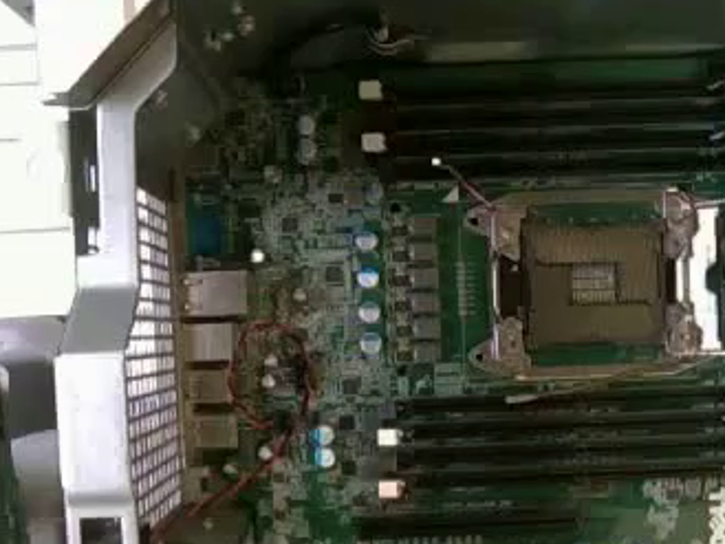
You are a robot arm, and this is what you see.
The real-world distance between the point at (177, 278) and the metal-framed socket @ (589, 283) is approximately 165 mm.
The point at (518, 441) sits 353 mm from the camera.
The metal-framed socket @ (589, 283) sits 356 mm from the camera.
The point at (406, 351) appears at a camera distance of 359 mm.
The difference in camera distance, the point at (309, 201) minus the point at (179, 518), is 55 mm.
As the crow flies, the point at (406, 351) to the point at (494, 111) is 105 mm.
